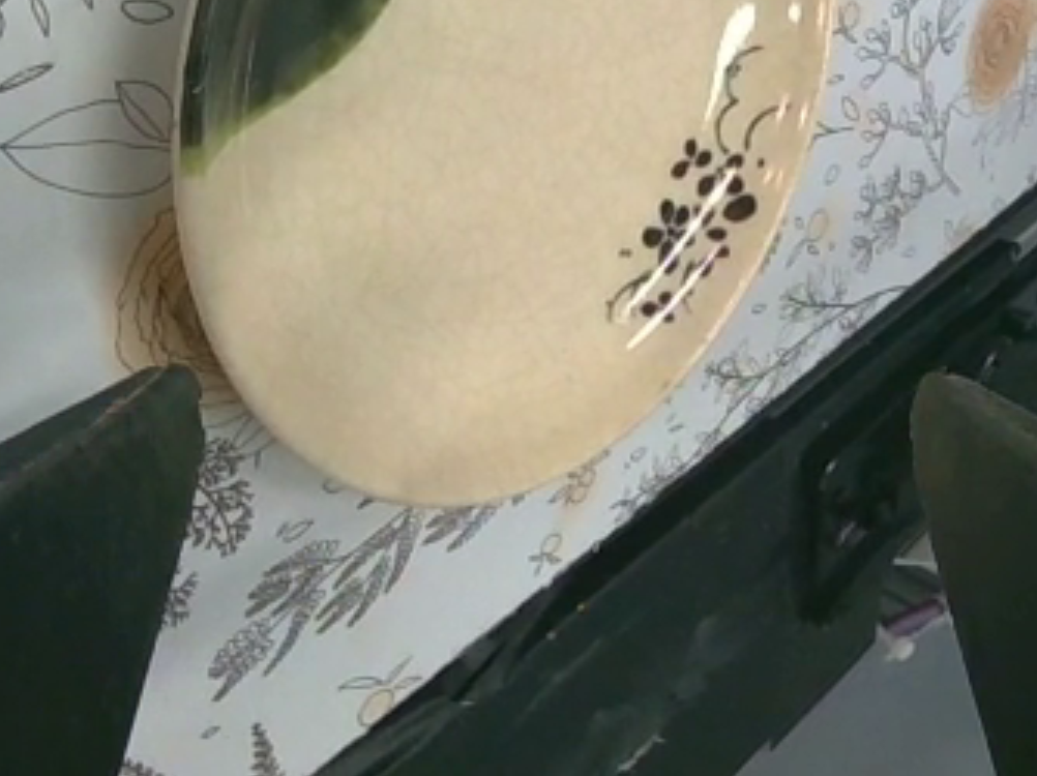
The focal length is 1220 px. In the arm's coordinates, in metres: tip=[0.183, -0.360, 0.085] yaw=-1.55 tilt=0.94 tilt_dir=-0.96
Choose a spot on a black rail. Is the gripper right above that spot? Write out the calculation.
Black rail: pixel (839, 523)
Spot straight below the gripper: (272, 271)
Gap right in the image ≈ 0.194 m
Gap up in the image ≈ -0.150 m
Image right, in the arm's axes = (cos(yaw), sin(yaw)) = (cos(-1.55), sin(-1.55)) = (0.021, -1.000)
Image up, in the arm's axes = (-sin(yaw), cos(yaw)) = (1.000, 0.021)
Move = gap right × image right + gap up × image up = 0.194 × (0.021, -1.000) + (-0.150) × (1.000, 0.021) = (-0.146, -0.197) m
Target = tip + move = (0.183, -0.360) + (-0.146, -0.197) = (0.037, -0.557) m
Length of the move = √((-0.146)² + (-0.197)²) = 0.245 m
Lined up (within 0.02 m)? 0.245 ≥ 0.02, so no
